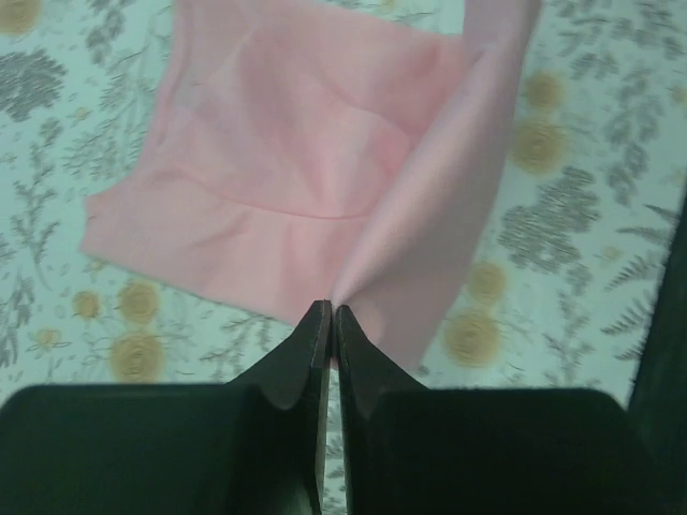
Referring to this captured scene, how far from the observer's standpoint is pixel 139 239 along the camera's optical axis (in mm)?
305

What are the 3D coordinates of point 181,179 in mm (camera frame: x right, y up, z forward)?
(-112, 60, 308)

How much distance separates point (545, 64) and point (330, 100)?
6.36 inches

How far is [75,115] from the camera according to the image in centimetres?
31.5

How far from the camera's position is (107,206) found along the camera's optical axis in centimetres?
30.8

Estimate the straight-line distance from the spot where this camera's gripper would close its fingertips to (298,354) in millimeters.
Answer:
55

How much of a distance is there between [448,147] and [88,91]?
28.3 centimetres

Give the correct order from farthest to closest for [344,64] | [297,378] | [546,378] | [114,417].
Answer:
[344,64]
[546,378]
[297,378]
[114,417]

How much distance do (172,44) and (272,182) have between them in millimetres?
134

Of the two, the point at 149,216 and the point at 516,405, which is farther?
the point at 149,216

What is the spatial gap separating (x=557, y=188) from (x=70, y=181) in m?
0.357

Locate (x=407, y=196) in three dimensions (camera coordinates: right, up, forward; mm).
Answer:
(30, 26, 173)

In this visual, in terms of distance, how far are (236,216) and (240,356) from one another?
0.329 ft

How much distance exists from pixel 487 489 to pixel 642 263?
13.22 inches

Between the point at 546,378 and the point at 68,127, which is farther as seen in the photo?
the point at 68,127

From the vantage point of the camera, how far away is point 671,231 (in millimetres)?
295

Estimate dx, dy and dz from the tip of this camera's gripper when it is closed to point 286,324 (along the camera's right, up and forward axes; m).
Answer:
(-0.033, -0.027, 0.148)

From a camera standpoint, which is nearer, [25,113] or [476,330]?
[476,330]

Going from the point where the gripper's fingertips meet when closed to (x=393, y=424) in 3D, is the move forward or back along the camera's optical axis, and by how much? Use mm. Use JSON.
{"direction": "back", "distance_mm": 117}

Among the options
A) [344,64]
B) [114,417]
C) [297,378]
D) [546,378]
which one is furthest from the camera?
[344,64]

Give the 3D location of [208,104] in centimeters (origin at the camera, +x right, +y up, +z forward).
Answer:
(-9.4, 11.7, 31.2)

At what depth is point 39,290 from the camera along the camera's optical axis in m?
0.305

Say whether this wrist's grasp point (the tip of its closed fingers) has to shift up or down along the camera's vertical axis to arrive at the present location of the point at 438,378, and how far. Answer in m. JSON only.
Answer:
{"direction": "down", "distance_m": 0.063}

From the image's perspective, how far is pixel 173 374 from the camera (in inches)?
11.70

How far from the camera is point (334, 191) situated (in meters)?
0.304

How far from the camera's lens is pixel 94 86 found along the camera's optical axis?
0.317 m

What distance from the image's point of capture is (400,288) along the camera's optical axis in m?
0.182
